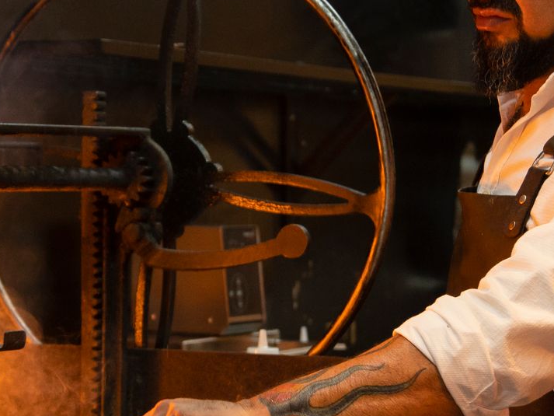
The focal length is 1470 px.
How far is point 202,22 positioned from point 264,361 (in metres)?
1.78

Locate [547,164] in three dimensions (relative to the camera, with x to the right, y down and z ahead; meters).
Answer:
(0.30, -0.05, 1.70)

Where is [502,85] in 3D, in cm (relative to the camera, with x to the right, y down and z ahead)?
(28, -15, 186)

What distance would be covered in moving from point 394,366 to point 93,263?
43.6 inches

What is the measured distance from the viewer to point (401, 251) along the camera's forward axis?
16.2 feet

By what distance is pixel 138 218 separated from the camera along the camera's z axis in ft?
7.85

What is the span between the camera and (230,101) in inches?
156

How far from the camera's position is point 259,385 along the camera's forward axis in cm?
230

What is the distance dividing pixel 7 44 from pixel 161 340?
592 mm

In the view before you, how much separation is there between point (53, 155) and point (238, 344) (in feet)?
3.67

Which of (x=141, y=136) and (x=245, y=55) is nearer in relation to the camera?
(x=141, y=136)

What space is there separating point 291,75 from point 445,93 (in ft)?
3.59

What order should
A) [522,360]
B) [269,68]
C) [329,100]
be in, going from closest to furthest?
[522,360] < [269,68] < [329,100]

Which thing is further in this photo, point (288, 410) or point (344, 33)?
point (344, 33)

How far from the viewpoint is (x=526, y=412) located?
1725 mm

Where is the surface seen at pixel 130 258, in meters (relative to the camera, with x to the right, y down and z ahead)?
(-0.25, 0.09, 2.52)

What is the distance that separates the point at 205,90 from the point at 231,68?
2.14 feet

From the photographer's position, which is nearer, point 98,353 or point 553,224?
point 553,224

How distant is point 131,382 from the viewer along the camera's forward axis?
96.6 inches

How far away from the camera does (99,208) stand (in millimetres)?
2455

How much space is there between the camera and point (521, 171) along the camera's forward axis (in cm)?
182

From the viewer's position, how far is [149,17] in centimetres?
364

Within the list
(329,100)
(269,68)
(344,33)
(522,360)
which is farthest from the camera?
(329,100)
